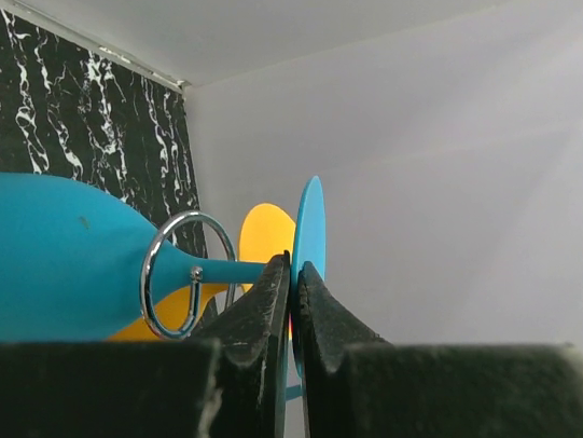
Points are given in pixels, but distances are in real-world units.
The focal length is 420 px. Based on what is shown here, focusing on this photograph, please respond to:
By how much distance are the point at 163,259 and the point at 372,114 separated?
0.704 meters

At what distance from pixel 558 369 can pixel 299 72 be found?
88.1cm

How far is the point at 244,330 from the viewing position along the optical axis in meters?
0.081

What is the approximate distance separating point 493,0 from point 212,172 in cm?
62.4

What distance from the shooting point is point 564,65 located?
2.284ft

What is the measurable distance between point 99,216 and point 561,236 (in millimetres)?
741

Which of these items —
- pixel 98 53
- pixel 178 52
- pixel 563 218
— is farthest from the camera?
pixel 178 52

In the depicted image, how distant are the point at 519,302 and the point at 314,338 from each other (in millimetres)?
756

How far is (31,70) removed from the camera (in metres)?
0.519

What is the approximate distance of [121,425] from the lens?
0.099 feet

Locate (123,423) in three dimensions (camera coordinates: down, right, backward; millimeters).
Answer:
(14, -12, -30)

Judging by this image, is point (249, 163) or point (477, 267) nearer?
point (477, 267)

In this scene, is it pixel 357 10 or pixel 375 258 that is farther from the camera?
pixel 375 258

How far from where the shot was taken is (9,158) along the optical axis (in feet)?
1.540

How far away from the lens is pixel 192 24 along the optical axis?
0.681 metres

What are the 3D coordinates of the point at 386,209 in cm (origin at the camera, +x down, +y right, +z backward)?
(-1.7, 17.8, -78.9)

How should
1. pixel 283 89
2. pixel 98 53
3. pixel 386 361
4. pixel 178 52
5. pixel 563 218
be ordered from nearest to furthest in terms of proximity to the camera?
pixel 386 361 → pixel 98 53 → pixel 563 218 → pixel 178 52 → pixel 283 89

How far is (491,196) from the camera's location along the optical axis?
72.5cm

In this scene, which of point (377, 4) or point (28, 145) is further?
point (377, 4)

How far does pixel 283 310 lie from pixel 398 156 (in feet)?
2.396

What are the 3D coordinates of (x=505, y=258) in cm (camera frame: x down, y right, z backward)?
(6.8, 36.9, -71.8)

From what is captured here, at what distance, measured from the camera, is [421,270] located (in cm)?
76.7

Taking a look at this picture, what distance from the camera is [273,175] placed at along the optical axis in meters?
0.864
